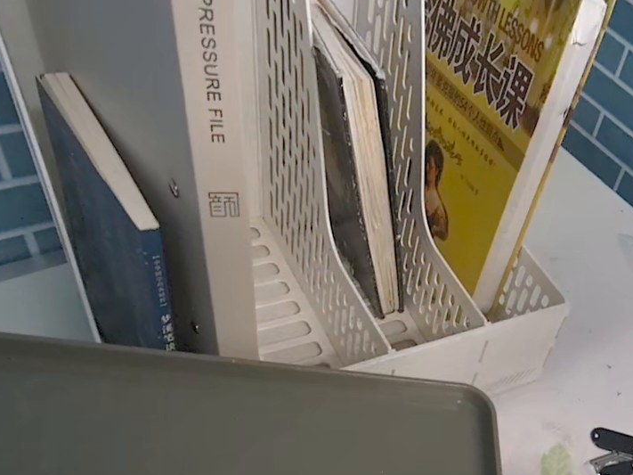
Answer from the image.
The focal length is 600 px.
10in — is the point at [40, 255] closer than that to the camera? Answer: no
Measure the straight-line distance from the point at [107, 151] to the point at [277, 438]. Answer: It's about 7.8in.
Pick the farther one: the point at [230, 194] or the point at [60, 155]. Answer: The point at [60, 155] is farther.
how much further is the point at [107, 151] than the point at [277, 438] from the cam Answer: That's about 5.9in.
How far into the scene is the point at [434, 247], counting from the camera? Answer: The depth is 19.6in.
